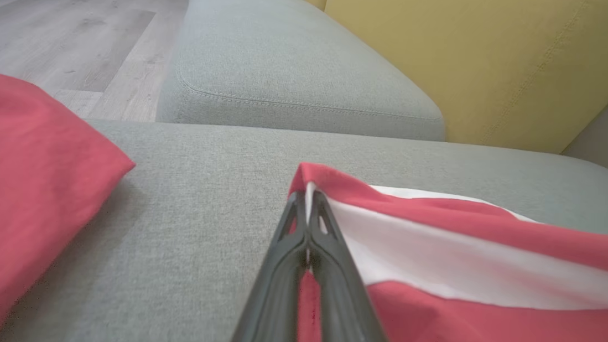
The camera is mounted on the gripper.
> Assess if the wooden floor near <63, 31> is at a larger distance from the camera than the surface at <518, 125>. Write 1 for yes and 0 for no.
1
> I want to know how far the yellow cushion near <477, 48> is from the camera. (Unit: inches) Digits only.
22
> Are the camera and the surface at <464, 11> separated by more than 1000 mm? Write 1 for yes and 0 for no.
0
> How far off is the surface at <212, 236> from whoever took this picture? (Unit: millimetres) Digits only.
160
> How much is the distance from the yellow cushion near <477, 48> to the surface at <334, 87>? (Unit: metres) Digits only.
0.34
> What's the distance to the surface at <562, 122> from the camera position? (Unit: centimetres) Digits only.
55
